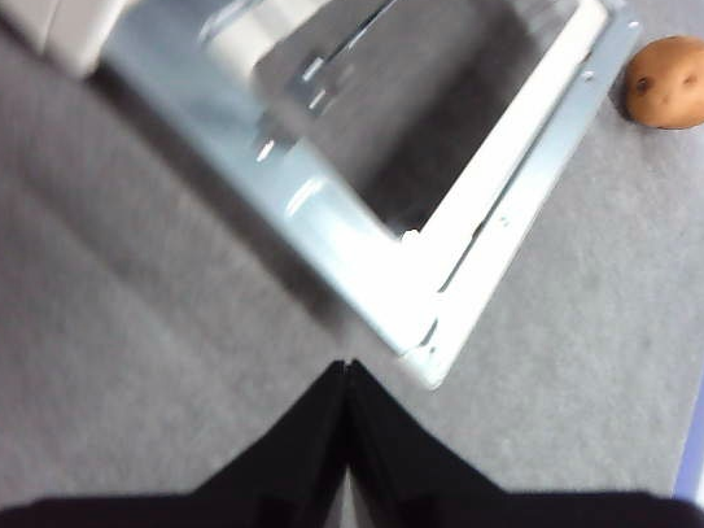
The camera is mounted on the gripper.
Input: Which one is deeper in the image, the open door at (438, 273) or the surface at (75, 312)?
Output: the open door at (438, 273)
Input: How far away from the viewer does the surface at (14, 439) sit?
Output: about 0.177 meters
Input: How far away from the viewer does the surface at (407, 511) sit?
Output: about 0.066 meters
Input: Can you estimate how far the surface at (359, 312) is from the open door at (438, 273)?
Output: about 0.042 meters
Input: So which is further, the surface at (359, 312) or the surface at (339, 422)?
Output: the surface at (359, 312)
